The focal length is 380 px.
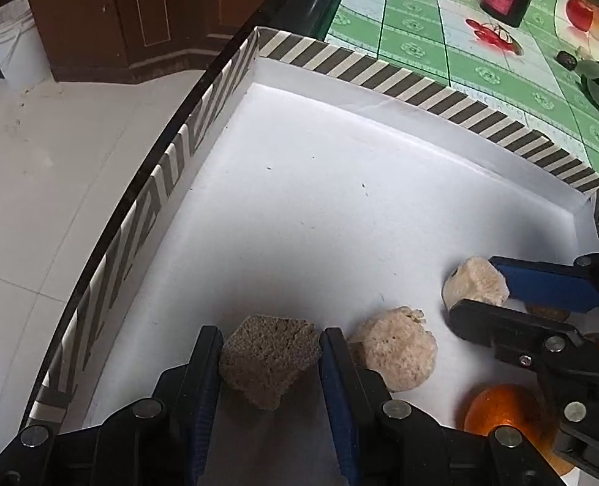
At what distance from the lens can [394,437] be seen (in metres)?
0.07

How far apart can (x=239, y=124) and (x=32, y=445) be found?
16.1cm

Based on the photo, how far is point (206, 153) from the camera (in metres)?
0.16

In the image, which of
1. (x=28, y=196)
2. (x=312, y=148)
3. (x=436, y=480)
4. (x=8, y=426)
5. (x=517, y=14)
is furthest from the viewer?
(x=28, y=196)

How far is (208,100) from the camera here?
13.7 centimetres

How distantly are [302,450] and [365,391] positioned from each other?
0.150ft

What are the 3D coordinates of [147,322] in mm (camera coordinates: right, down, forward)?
(-54, 29, 125)

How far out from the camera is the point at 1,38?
39.72 inches

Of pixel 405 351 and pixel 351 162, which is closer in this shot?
pixel 405 351

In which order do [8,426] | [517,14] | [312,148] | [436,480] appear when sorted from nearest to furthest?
[436,480], [312,148], [517,14], [8,426]

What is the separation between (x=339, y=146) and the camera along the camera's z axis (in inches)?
7.26

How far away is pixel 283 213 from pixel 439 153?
0.330ft

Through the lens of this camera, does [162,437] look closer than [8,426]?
Yes

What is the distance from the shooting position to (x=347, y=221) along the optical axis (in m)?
0.16

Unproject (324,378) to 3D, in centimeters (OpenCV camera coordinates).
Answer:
(0.8, 4.2, 11.2)

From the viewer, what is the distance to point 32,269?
867mm

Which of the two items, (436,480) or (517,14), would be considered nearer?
(436,480)

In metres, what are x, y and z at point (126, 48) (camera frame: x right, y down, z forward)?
(-0.625, -0.728, 1.160)

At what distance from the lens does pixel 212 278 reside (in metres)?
0.14

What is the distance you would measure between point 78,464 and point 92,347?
0.05 metres

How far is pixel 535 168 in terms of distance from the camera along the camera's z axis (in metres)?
0.19

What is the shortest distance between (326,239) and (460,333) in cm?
6.8

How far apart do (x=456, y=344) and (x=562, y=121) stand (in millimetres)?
251
